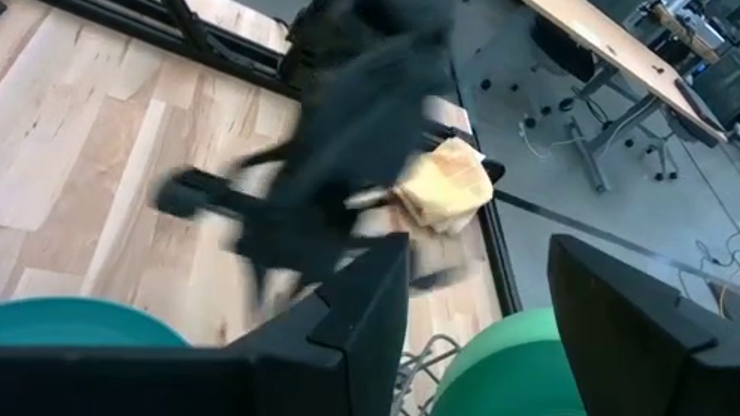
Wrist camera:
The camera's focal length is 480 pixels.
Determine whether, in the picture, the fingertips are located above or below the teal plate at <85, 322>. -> above
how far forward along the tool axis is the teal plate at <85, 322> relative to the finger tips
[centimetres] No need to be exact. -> 23 cm
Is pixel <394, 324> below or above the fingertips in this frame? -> below
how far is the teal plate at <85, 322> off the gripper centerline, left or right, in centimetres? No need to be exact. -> 31 cm left
